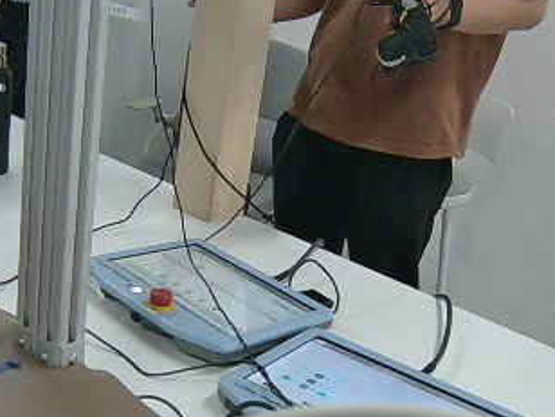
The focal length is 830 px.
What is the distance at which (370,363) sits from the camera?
0.999m

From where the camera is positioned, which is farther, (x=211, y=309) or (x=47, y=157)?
(x=211, y=309)

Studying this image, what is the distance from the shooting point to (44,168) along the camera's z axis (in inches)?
27.11

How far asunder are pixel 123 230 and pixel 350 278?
0.378 m

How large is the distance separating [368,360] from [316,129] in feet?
2.630

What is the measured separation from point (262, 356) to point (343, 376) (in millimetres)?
98

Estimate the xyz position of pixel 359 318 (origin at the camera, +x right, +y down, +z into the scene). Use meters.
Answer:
(0.117, 0.157, 1.179)

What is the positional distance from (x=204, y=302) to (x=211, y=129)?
0.433 meters

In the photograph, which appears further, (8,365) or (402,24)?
(402,24)

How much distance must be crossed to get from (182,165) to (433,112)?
0.513m

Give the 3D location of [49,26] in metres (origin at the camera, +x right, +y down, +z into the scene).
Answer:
(-0.174, -0.138, 0.655)

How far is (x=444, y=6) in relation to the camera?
4.816 ft

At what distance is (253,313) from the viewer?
1.081 m

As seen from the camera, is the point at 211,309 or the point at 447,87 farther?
the point at 447,87

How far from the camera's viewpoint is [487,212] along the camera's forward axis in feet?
8.271

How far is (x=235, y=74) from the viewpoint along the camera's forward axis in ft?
4.595

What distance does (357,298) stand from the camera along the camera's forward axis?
1.248 meters

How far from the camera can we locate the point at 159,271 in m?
1.157

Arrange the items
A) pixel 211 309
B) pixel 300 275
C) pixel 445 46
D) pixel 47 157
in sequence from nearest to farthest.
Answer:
pixel 47 157 → pixel 211 309 → pixel 300 275 → pixel 445 46

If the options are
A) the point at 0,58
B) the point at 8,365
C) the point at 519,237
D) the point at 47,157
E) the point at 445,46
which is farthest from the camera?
the point at 519,237

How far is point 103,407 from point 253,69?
845 millimetres

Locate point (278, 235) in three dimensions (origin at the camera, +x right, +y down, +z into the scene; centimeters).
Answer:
(0.2, 4.7, 144.8)

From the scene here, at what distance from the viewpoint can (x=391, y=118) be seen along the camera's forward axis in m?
1.654
